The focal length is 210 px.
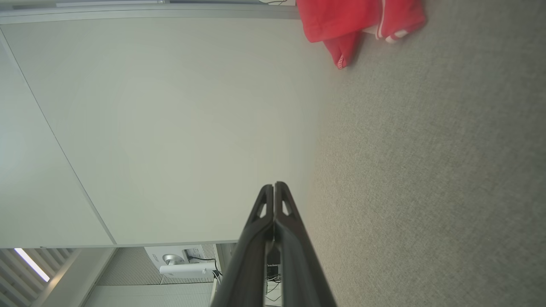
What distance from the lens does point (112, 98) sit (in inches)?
27.30

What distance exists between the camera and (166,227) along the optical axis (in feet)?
3.28

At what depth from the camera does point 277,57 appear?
669 millimetres

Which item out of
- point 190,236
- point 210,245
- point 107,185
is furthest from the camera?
point 210,245

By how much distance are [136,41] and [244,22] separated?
0.33m

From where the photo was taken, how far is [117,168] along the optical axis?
0.82 metres

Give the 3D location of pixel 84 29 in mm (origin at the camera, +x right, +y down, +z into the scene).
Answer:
(-548, -410, 583)

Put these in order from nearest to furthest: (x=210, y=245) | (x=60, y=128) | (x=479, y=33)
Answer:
(x=479, y=33), (x=60, y=128), (x=210, y=245)

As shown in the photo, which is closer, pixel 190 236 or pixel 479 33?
pixel 479 33

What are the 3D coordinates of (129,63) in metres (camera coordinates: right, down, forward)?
(-0.450, -0.336, 0.647)

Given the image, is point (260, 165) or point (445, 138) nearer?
point (445, 138)

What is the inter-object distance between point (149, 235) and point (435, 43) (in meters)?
1.21

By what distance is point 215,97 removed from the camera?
0.72 m

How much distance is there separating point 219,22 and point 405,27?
2.053ft

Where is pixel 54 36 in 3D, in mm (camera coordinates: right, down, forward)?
(-643, -394, 582)

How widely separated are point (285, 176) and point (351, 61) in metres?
0.64

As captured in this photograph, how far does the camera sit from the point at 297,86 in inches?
28.05

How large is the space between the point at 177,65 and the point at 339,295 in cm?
75.4

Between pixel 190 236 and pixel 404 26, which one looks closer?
pixel 404 26

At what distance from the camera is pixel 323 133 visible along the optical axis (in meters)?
0.40

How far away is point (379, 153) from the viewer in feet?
0.71

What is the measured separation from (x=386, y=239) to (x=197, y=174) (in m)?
0.79

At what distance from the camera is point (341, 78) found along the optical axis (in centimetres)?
31.1
